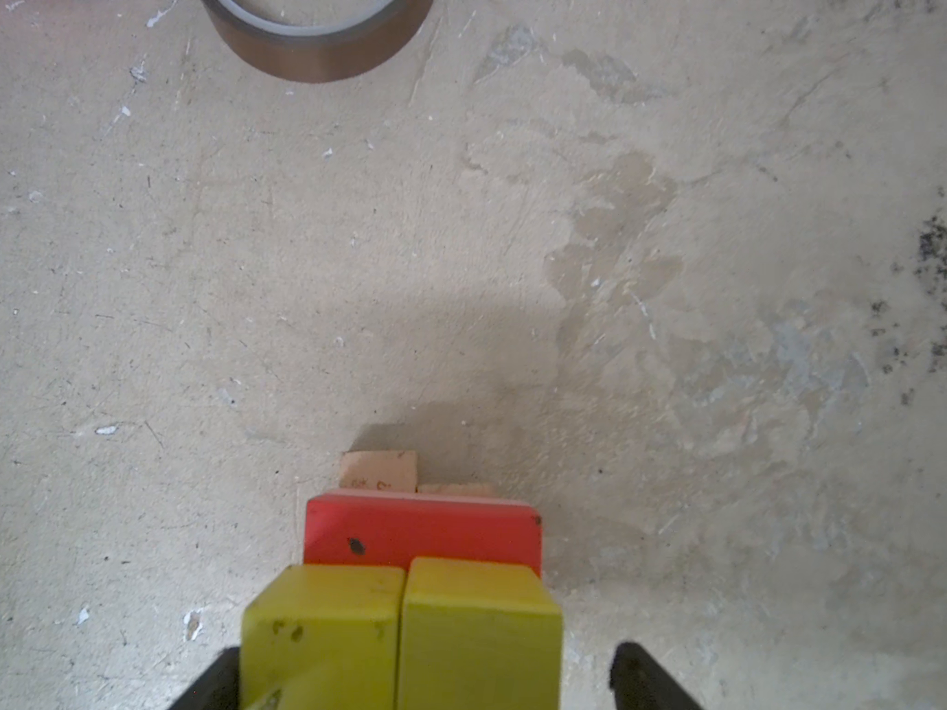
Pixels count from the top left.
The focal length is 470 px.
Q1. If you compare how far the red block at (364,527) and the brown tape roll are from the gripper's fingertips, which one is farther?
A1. the brown tape roll

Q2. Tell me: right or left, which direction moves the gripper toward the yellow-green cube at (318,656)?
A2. left

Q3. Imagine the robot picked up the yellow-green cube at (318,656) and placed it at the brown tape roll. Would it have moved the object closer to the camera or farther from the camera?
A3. farther

